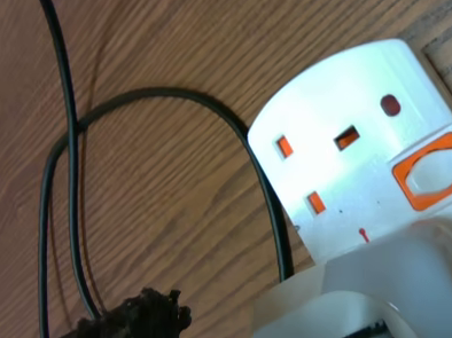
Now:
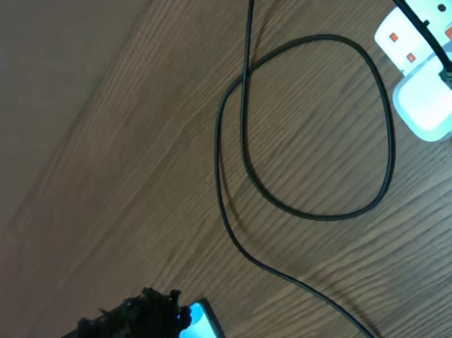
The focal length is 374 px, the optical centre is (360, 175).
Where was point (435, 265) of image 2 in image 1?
out of view
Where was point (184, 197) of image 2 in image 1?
[13, 288]
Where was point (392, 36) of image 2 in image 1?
[283, 143]
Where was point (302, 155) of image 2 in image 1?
[156, 286]
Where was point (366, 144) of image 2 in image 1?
[250, 307]
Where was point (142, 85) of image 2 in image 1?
out of view
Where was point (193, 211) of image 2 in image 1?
[25, 312]
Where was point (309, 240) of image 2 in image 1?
out of view
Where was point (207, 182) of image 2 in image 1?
[39, 277]
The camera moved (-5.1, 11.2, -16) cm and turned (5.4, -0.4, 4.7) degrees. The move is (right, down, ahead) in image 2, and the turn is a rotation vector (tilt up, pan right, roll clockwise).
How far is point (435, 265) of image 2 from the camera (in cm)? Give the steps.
In image 1: out of view, so can't triangulate
Depth by eye: about 31.1 cm
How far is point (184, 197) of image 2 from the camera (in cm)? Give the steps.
In image 1: (13, 288)
Lens distortion: small
With the camera's turn undone = (13, 288) rotated by (-5.4, 0.4, -4.7) degrees = (17, 356)
Parallax in x = 17 - 184 = -167 px
Pixels from centre = 17 - 360 = -343 px
Depth = (focal length * move right - pixels from centre * move ahead) / parallax = (374 * (-5.1) - (-343) * (-16)) / (-167) = (-1907.4 - 5488) / (-167) = -7395.4 / (-167) = 44.3 cm
